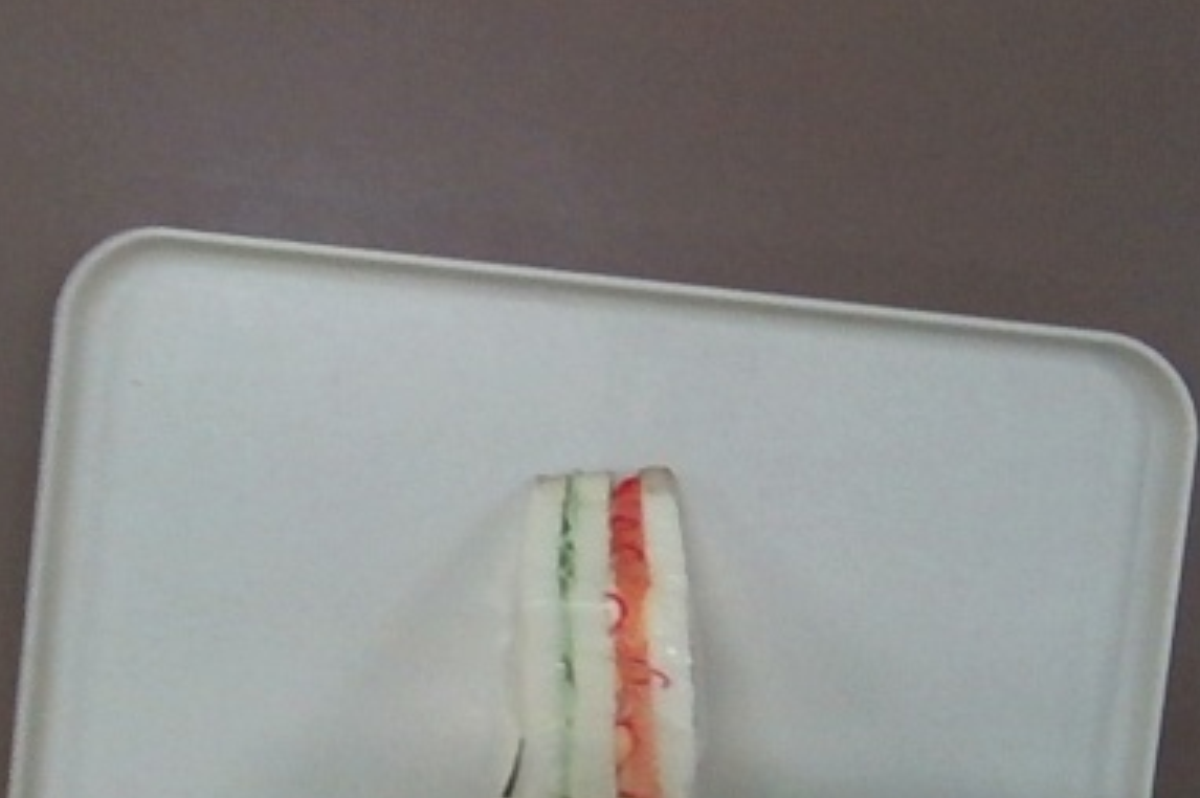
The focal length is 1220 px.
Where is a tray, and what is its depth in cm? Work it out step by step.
Location: (234, 551)
Endpoints: (25, 614), (1156, 739)
Apparent size = √((1156 - 25)² + (739 - 614)²) = 1138 px
Actual size ≈ 38.5 cm
Distance from the camera = focal length · actual size / apparent size = 1220 · 38.5 / 1138 = 41.3 cm
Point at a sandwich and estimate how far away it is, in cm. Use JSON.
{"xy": [598, 686], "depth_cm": 34.9}
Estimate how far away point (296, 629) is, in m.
0.413
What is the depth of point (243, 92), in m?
0.412
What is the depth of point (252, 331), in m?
0.411
